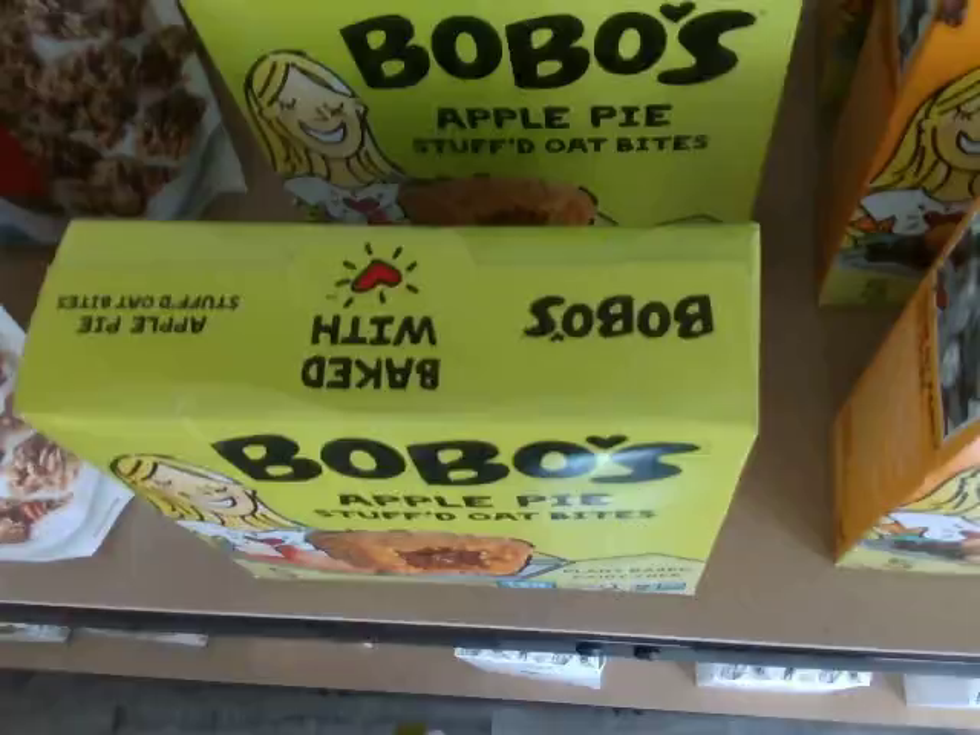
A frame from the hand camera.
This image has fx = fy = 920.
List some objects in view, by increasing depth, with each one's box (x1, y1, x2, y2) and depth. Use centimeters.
1. yellow-green snack box: [17, 222, 758, 593], 18.2 cm
2. orange snack box: [833, 202, 980, 574], 23.3 cm
3. yellow-green snack box: [184, 0, 801, 227], 26.2 cm
4. orange snack box: [819, 0, 980, 305], 26.9 cm
5. white granola bag: [0, 308, 132, 562], 30.9 cm
6. white granola bag: [0, 0, 245, 243], 32.1 cm
7. white price tag: [455, 648, 605, 689], 76.8 cm
8. white price tag: [697, 663, 871, 694], 78.3 cm
9. white price tag: [903, 675, 980, 709], 80.8 cm
10. white price tag: [0, 622, 70, 643], 94.0 cm
11. white price tag: [78, 628, 208, 648], 97.3 cm

